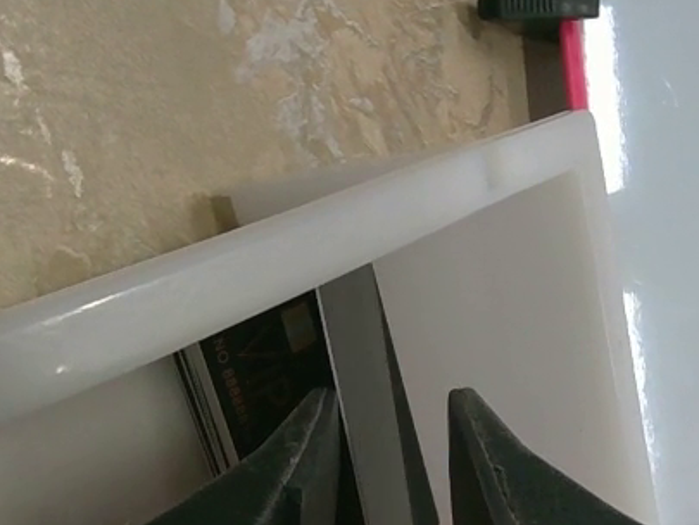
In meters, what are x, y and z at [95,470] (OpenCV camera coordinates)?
(-0.054, 0.045, 0.161)

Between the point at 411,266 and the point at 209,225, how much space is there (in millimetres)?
49

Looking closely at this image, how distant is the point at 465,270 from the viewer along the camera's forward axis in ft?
0.554

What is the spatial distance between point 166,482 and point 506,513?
0.362 feet

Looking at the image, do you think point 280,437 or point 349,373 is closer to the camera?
point 280,437

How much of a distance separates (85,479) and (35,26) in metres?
0.093

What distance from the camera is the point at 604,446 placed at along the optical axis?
15.9 cm

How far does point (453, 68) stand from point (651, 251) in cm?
8.7

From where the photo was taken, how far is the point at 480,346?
17.4 centimetres

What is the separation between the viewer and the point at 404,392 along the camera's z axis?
197 millimetres

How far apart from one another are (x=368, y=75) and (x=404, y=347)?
0.259 feet

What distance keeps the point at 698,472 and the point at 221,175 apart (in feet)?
0.598

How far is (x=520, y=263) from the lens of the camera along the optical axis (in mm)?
158

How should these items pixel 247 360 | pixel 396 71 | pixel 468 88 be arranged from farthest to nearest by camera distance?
1. pixel 468 88
2. pixel 396 71
3. pixel 247 360

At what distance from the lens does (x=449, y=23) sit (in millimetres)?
241

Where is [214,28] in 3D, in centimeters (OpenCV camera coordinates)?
(-3.1, -5.5, 18.5)

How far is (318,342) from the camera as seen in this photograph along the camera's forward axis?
0.183 meters

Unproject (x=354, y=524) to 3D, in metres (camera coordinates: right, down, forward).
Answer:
(0.001, 0.066, 0.186)

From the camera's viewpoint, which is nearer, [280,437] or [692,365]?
[280,437]

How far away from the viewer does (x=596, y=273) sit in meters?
0.149

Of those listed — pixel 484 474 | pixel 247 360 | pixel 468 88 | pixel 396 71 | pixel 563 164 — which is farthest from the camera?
pixel 468 88

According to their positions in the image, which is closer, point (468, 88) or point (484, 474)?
point (484, 474)

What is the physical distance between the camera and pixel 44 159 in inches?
6.19
